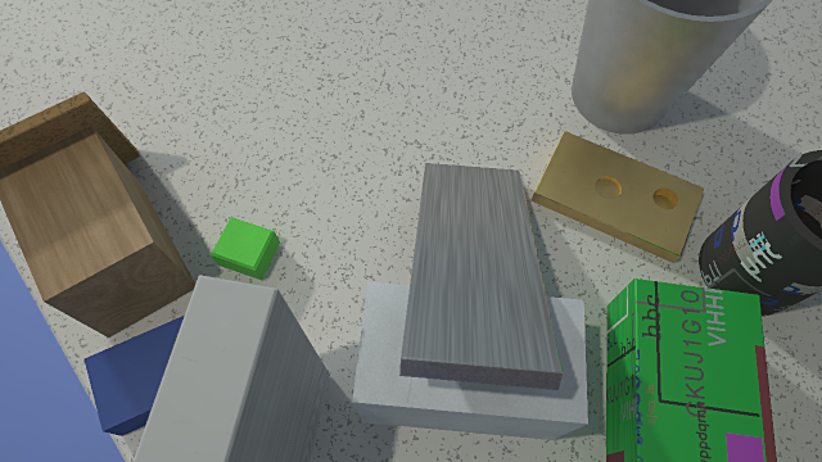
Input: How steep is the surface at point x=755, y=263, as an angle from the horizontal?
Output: About 90 deg
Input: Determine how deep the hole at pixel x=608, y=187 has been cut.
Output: About 0.3 cm
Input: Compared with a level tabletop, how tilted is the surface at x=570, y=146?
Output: About 0 deg
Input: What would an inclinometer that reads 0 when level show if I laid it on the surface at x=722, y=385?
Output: About 0 deg
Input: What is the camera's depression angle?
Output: About 65 deg
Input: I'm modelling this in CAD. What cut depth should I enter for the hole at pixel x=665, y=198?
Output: About 0.8 cm
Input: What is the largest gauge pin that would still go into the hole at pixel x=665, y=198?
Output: About 1.4 cm
